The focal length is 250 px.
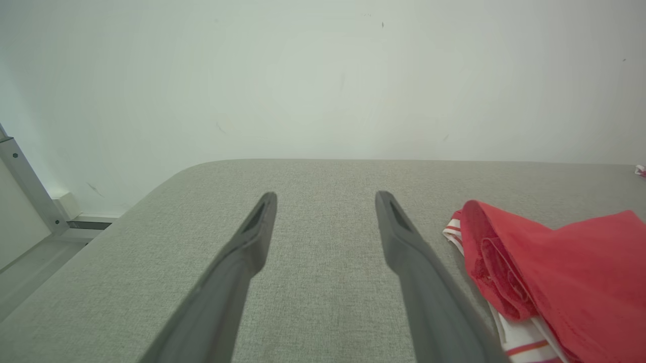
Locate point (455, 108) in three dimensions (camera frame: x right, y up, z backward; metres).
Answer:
(0.330, 0.211, -0.608)

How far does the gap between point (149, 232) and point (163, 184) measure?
15.3 cm

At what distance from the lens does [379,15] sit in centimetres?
52.6

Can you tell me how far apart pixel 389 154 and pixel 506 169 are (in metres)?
0.283

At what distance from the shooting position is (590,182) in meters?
0.393

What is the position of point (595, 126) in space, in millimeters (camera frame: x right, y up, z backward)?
(708, 171, -603)

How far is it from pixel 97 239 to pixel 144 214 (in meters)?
0.063

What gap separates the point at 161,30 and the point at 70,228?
0.703 meters

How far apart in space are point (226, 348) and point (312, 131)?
624mm

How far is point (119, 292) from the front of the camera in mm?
239

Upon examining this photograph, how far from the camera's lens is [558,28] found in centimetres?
51.3

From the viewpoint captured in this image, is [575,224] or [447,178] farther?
[447,178]

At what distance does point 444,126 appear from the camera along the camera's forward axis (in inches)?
24.82

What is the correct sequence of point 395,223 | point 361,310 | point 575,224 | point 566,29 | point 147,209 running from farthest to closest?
point 566,29
point 147,209
point 575,224
point 361,310
point 395,223

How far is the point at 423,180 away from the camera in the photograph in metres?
0.399

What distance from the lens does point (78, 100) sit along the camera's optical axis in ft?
2.094

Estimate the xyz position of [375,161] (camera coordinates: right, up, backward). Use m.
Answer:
(0.100, 0.060, -0.473)

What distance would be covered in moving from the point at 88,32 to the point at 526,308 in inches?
37.69

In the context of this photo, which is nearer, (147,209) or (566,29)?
(147,209)

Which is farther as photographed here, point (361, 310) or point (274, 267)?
point (274, 267)

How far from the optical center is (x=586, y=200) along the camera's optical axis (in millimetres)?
344

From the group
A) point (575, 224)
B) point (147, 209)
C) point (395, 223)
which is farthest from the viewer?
point (147, 209)

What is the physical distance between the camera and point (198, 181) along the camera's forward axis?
43.6cm
